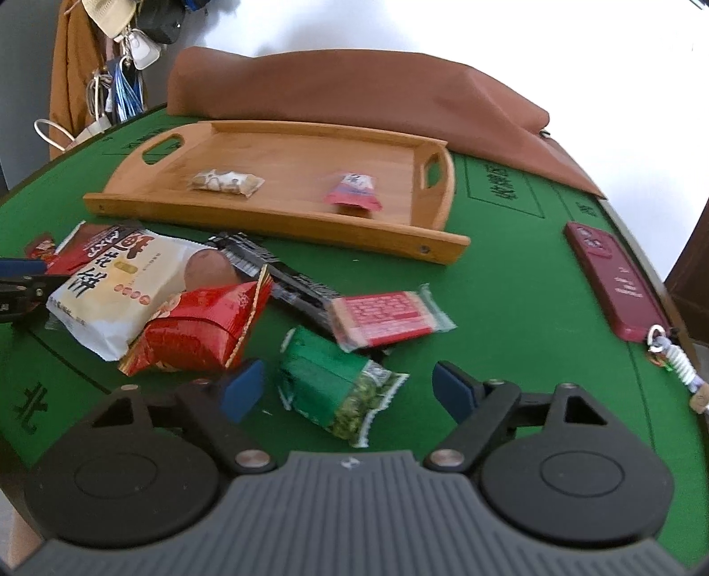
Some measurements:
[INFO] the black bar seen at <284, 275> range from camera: 8.3 inches
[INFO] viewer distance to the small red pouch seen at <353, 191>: 10.6 inches
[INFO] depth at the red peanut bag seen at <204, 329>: 5.6 inches
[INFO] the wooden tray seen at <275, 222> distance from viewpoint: 9.8 inches
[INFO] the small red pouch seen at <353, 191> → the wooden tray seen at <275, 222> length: 2.8 inches
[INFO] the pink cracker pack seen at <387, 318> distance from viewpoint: 7.4 inches
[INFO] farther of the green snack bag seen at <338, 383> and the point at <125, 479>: The green snack bag seen at <338, 383>
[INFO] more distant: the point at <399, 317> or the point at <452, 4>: The point at <452, 4>
